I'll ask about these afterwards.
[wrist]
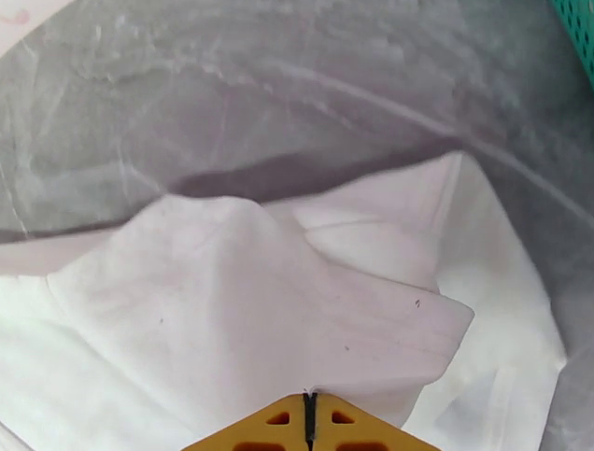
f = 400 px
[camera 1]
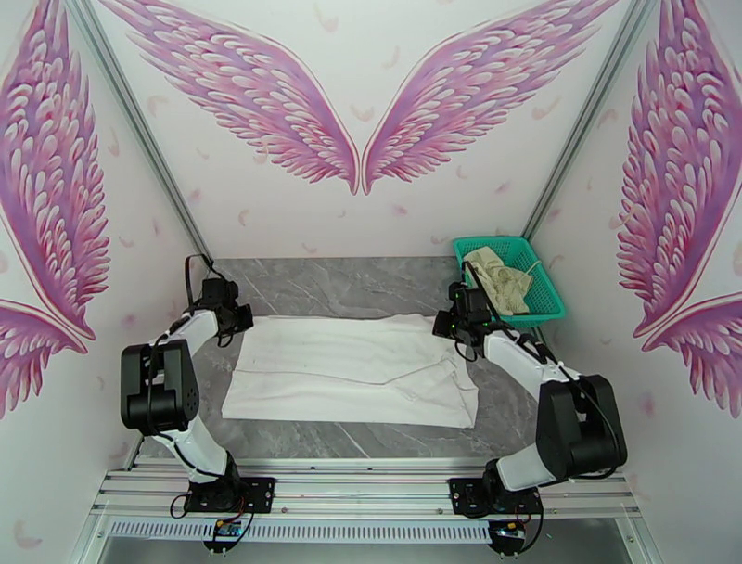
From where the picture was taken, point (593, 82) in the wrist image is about 15.3 cm away.
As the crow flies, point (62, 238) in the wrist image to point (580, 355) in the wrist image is 34.8 cm.
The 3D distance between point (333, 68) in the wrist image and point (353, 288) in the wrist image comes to 12.5 cm.
